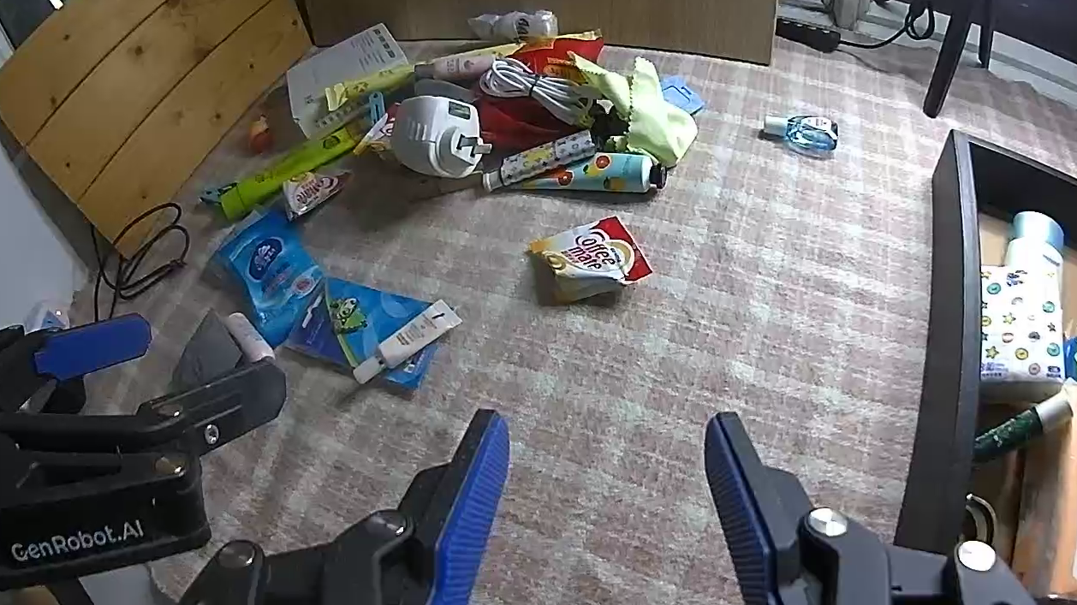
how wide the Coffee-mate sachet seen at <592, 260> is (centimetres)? 5.3
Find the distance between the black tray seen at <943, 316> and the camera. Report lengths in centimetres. 24.8
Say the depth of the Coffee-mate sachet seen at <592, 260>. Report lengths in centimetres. 30.0
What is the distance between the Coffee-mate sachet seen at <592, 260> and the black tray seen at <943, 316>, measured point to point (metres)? 0.202
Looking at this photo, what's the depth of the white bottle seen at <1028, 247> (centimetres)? 25.3
